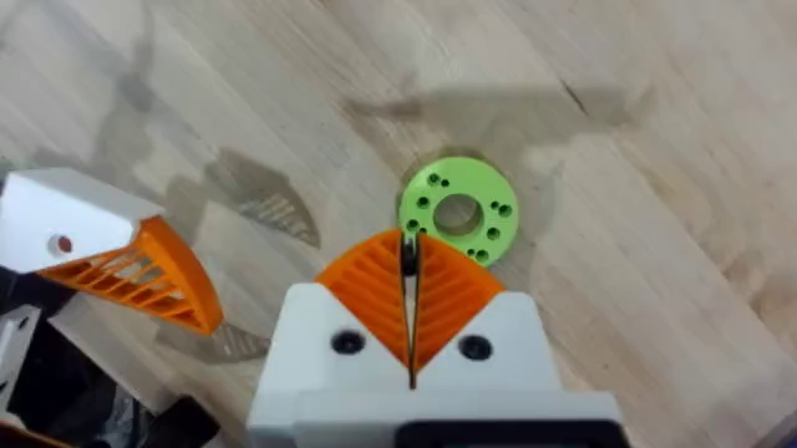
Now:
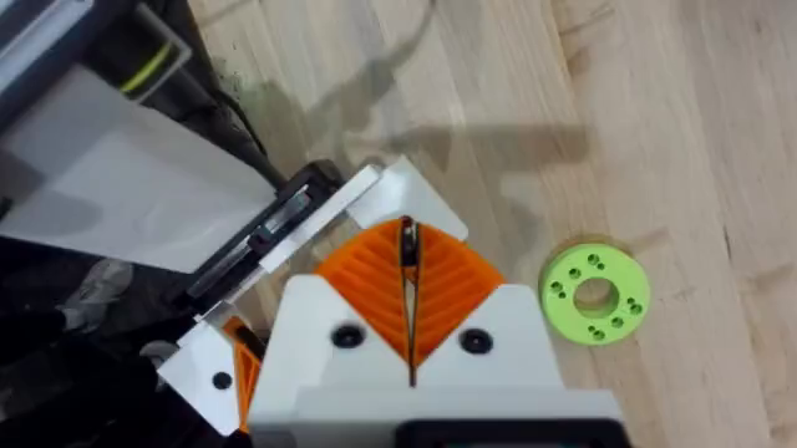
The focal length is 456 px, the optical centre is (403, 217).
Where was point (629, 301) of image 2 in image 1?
[494, 206]
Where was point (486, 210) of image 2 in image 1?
[311, 178]
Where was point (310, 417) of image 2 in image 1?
on the gripper
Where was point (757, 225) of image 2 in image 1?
[596, 62]
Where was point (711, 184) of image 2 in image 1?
[524, 41]
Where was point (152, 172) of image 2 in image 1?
out of view
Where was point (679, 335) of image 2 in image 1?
[574, 216]
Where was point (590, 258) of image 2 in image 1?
[432, 179]
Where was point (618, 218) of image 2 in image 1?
[446, 124]
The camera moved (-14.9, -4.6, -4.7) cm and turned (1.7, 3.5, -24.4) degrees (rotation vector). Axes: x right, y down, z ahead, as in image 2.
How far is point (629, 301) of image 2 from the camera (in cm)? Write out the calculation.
Same point in image 1: (494, 206)
Lens distortion: small
Corrected for the turn = (494, 206) rotated by (-1.7, -3.5, 24.4) degrees = (460, 252)
Parallax in x = 460 - 629 = -169 px
Pixels from centre = 460 - 403 = 57 px
Depth = (focal length * move right - pixels from centre * move ahead) / parallax = (456 * (-14.9) - 57 * (-4.7)) / (-169) = (-6794.4 - (-267.9)) / (-169) = -6526.5 / (-169) = 38.6 cm
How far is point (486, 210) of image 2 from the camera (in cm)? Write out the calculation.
Same point in image 1: (311, 178)
Lens distortion: small
Corrected for the turn = (311, 178) rotated by (-1.7, -3.5, 24.4) degrees = (305, 150)
Parallax in x = 305 - 486 = -181 px
Pixels from centre = 305 - 403 = -98 px
Depth = (focal length * move right - pixels from centre * move ahead) / parallax = (456 * (-14.9) - (-98) * (-4.7)) / (-181) = (-6794.4 - 460.6) / (-181) = -7255 / (-181) = 40.1 cm
